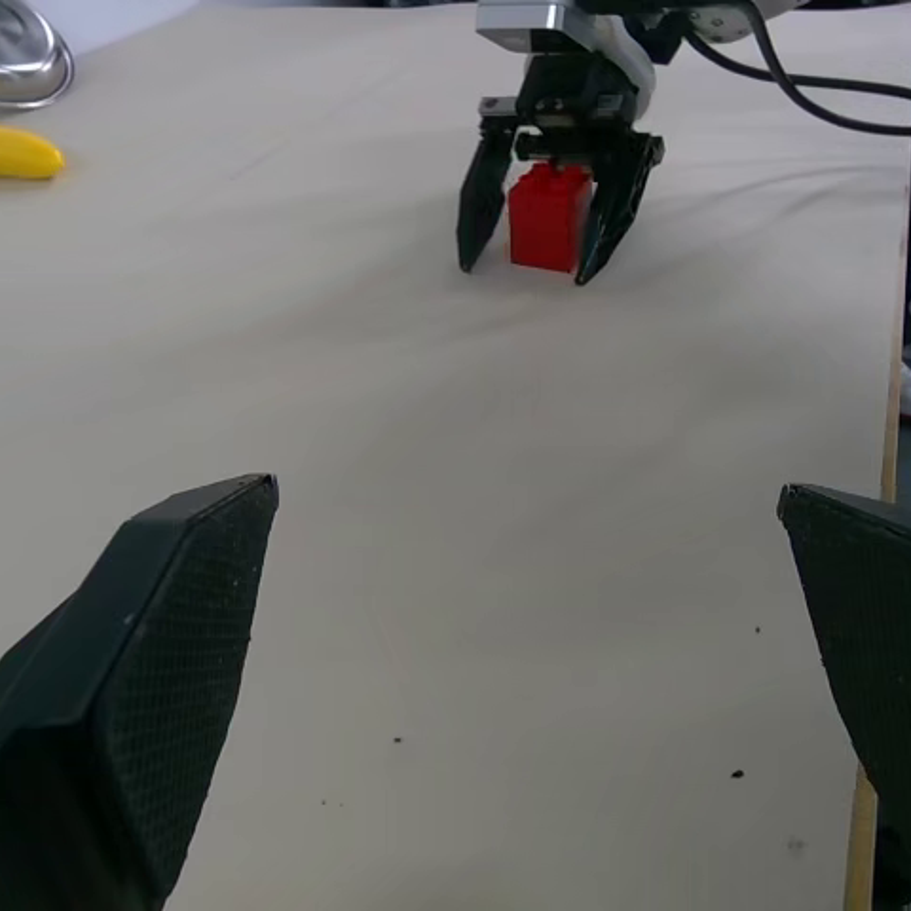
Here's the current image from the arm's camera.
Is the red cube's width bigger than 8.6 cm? No.
